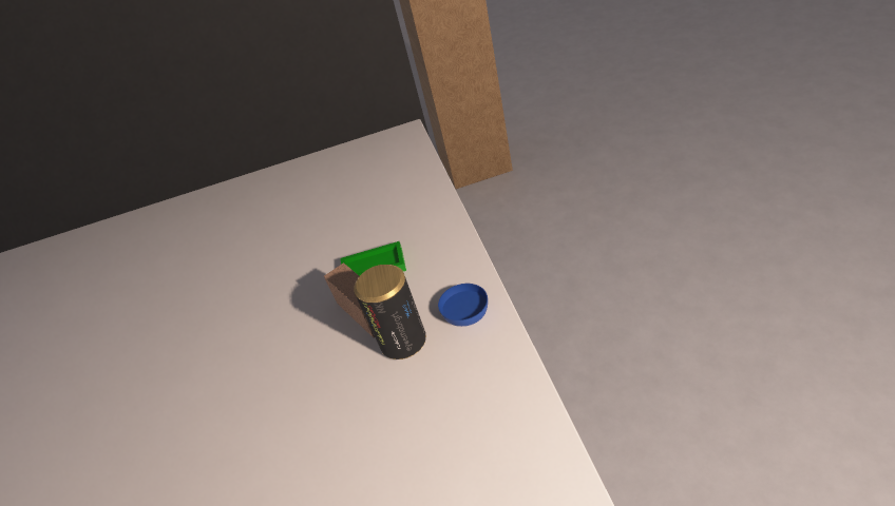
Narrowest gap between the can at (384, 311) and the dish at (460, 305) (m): 0.03
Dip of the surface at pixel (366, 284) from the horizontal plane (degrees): 0
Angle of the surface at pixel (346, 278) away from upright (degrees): 90
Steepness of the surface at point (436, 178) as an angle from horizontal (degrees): 0
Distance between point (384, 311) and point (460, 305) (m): 0.15
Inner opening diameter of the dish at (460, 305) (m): 0.07
